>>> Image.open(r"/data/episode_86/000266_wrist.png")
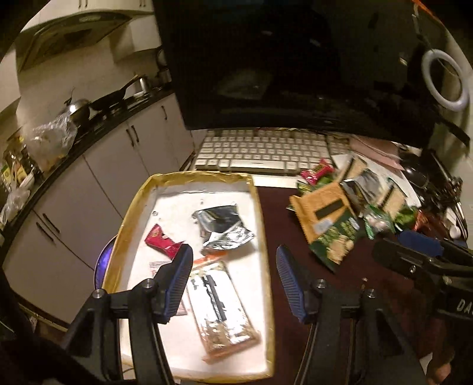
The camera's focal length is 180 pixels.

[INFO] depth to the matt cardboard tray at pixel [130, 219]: 23.6 cm.
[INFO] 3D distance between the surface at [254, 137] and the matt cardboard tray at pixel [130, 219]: 29.9 cm.
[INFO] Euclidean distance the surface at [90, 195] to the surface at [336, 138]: 105.6 cm.
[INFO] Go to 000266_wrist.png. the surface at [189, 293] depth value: 18.0 cm.
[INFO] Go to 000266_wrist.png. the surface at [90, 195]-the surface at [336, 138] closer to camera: The surface at [336, 138].
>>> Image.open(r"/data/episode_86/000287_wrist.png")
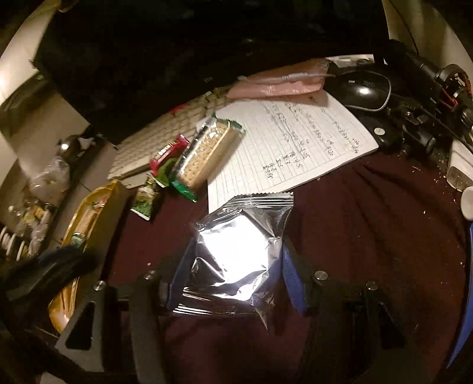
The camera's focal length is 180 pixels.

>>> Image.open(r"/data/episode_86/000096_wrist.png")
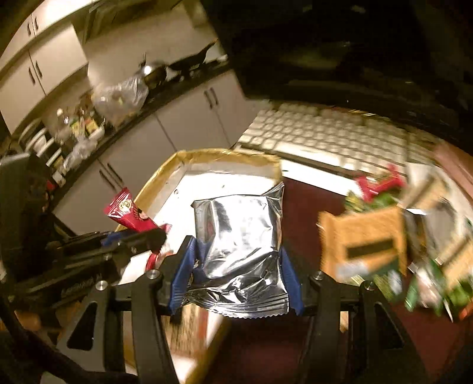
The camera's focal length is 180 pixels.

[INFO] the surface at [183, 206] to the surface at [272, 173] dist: 14.3 cm.
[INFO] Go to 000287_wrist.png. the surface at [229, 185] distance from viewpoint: 18.8 cm.
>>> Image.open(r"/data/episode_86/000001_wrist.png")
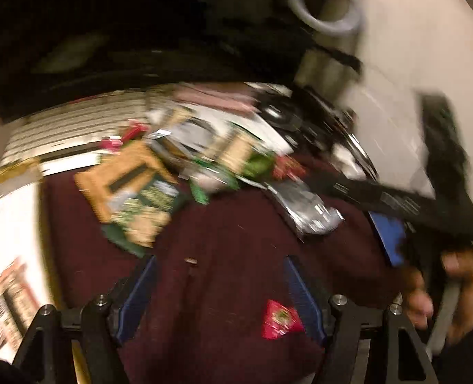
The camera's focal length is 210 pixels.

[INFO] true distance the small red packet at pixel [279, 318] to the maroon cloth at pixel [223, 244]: 9.4 cm.
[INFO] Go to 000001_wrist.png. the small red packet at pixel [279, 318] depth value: 16.6 cm.
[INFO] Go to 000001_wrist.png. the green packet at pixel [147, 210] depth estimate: 20.2 cm.
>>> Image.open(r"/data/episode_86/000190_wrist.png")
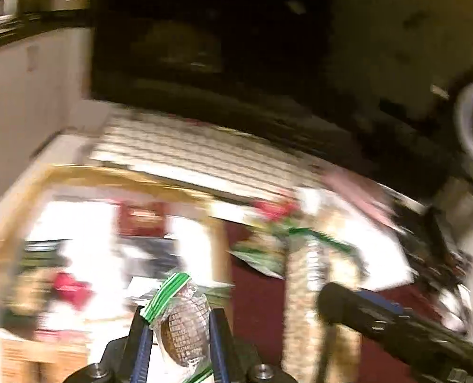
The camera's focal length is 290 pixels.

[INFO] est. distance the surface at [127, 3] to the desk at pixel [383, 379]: 55.4 cm.
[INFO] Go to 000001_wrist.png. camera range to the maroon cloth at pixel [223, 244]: 21.1 cm.
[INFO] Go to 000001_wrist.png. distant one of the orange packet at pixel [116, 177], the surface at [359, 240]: The surface at [359, 240].
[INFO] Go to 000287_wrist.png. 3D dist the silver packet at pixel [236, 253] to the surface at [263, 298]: 3.3 cm.
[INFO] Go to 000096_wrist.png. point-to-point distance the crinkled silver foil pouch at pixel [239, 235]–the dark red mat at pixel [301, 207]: 13.3 cm.
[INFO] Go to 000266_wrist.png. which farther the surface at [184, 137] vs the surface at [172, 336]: The surface at [184, 137].
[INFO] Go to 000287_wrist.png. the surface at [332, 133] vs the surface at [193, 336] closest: The surface at [193, 336].
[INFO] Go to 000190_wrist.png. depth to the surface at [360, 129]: 45.9 cm.
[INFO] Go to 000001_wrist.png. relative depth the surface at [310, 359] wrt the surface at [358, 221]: -13.2 cm.
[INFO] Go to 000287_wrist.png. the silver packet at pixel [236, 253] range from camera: 10.7 cm.
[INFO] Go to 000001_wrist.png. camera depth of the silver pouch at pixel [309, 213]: 23.5 cm.
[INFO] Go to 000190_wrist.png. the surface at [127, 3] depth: 31.2 cm.
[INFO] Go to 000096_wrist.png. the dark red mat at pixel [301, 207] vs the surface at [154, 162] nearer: The dark red mat at pixel [301, 207].
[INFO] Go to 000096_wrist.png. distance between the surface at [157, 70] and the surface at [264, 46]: 97.4 cm.
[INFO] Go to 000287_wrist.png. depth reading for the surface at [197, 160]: 20.5 cm.
